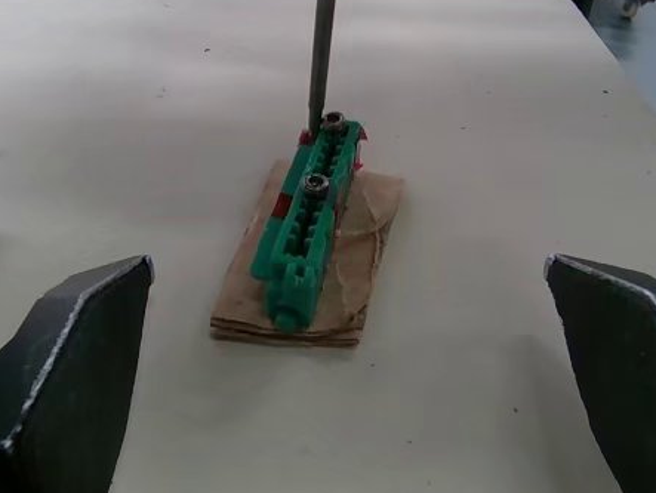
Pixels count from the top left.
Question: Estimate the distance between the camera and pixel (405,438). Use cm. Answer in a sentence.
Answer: Relative to the camera, pixel (405,438) sits at a depth of 9.6 centimeters.

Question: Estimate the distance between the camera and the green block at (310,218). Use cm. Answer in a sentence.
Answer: Relative to the camera, the green block at (310,218) sits at a depth of 10.6 centimeters.

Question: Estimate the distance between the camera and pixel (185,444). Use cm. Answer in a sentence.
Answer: Relative to the camera, pixel (185,444) sits at a depth of 9.4 centimeters.

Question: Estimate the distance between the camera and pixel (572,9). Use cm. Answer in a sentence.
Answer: Relative to the camera, pixel (572,9) sits at a depth of 21.2 centimeters.

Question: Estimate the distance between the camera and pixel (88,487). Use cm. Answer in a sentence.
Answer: Relative to the camera, pixel (88,487) sits at a depth of 6.8 centimeters.

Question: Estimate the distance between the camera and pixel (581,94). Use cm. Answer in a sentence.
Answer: Relative to the camera, pixel (581,94) sits at a depth of 17.1 centimeters.

